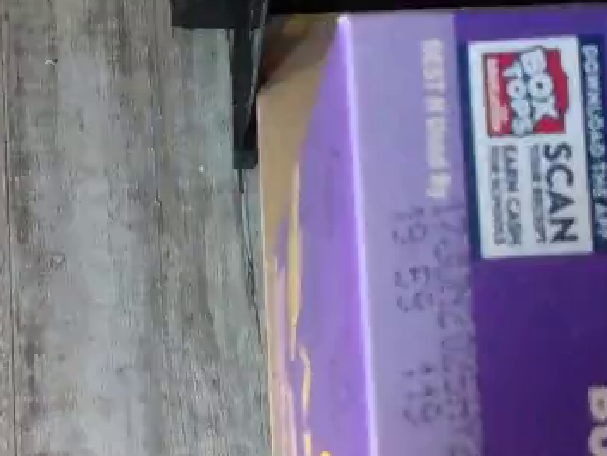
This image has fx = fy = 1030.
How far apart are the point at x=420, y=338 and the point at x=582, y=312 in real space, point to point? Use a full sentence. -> The direct distance between the point at x=420, y=338 and the point at x=582, y=312 works out to 1.8 centimeters.
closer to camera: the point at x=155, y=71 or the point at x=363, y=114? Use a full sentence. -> In the depth comparison of the point at x=155, y=71 and the point at x=363, y=114, the closer one is the point at x=363, y=114.
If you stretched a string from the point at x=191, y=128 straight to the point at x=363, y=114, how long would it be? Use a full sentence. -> As the crow flies, the point at x=191, y=128 to the point at x=363, y=114 is 28.4 centimeters.
